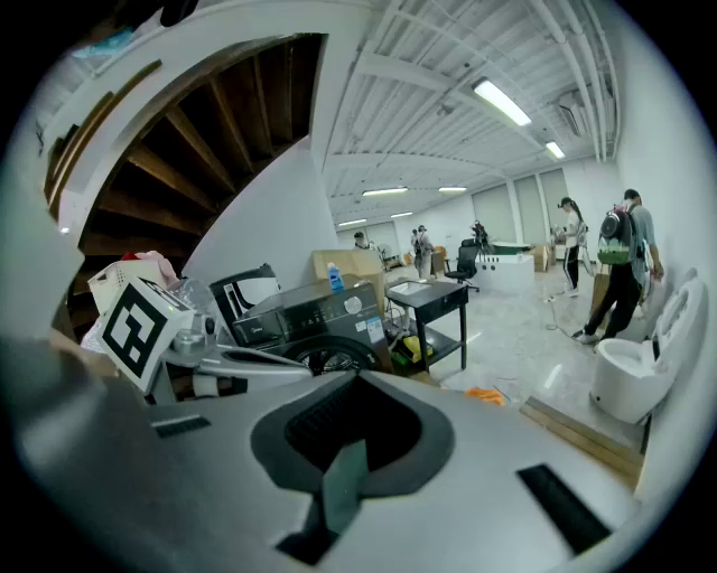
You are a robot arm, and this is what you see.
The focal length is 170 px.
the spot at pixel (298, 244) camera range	1.5 m
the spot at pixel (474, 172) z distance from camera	3.1 m
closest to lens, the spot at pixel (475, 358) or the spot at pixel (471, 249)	the spot at pixel (475, 358)
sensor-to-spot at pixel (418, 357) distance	1.2 m
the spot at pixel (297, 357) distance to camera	0.6 m
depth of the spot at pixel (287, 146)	1.3 m
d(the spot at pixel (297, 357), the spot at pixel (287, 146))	1.9 m
